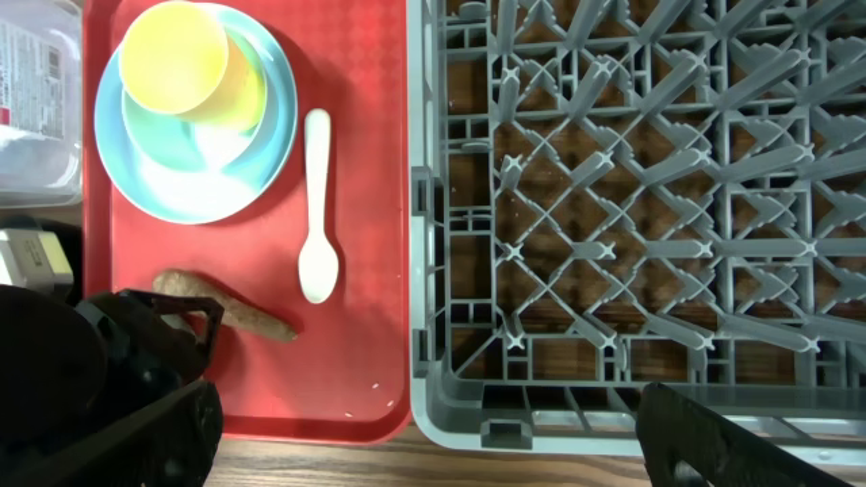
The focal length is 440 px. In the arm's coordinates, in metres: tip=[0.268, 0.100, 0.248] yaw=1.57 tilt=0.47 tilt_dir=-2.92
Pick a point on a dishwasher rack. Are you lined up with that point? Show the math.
Dishwasher rack: at (610, 203)
Going straight down, the gripper lands at: (466, 295)
Gap right in the picture ≈ 0.112 m
Gap up in the picture ≈ 0.074 m
Picture right, in the arm's axes = (cos(yaw), sin(yaw)) = (cos(1.57), sin(1.57)) = (0.001, 1.000)
Picture up, in the arm's axes = (-sin(yaw), cos(yaw)) = (-1.000, 0.001)
Move = gap right · picture right + gap up · picture up = 0.112 · (0.001, 1.000) + 0.074 · (-1.000, 0.001) = (-0.074, 0.112) m
Target = tip + move = (0.268, 0.100) + (-0.074, 0.112) = (0.194, 0.212) m
Length of the move = √((-0.074)² + 0.112²) = 0.134 m
Lined up (within 0.02 m)? 0.134 ≥ 0.02, so no
